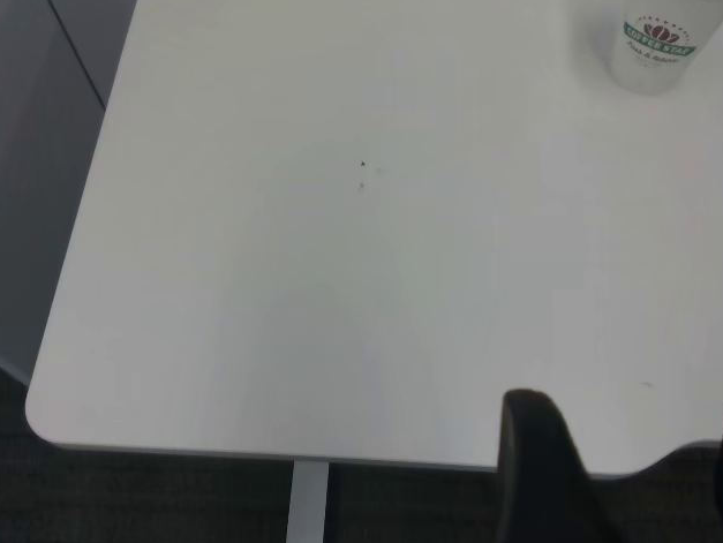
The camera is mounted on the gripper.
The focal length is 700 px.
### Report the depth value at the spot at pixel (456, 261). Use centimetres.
52.7 cm

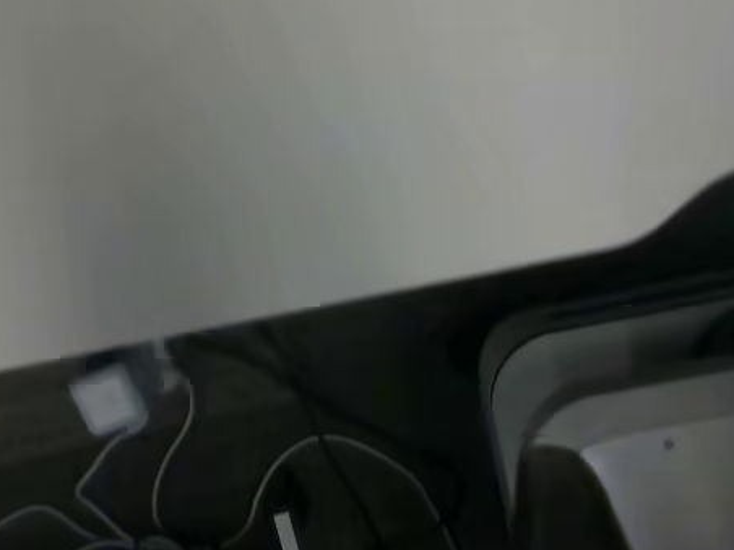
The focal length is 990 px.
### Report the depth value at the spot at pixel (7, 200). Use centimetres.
46.6 cm

